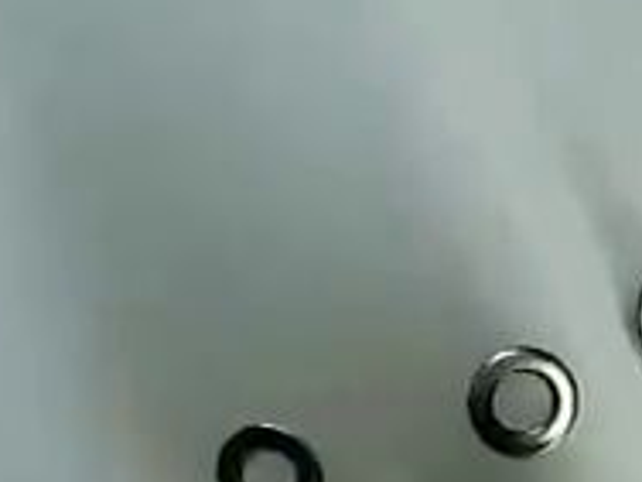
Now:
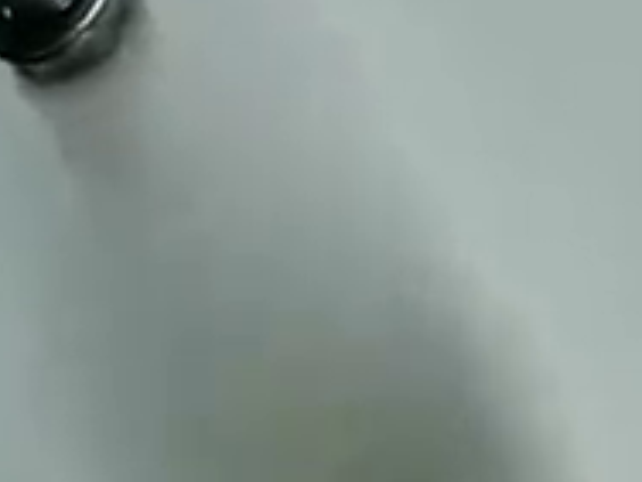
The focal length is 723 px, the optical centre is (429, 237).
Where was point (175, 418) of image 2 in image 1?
[362, 163]
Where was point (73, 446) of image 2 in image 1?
[232, 197]
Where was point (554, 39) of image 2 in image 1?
out of view
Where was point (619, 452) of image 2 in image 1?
out of view
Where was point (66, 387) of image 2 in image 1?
[230, 132]
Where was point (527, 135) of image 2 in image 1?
out of view
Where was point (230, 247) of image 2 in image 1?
out of view
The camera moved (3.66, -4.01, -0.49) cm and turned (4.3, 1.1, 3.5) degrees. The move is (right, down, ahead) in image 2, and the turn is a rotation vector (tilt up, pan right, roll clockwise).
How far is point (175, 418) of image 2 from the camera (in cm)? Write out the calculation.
Match in image 1: (362, 163)
Lens distortion: too large to triangulate
Depth by eye ≈ 13.9 cm
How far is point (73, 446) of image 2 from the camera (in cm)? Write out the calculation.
Match in image 1: (232, 197)
Lens distortion: too large to triangulate
Depth by eye ≈ 13.7 cm
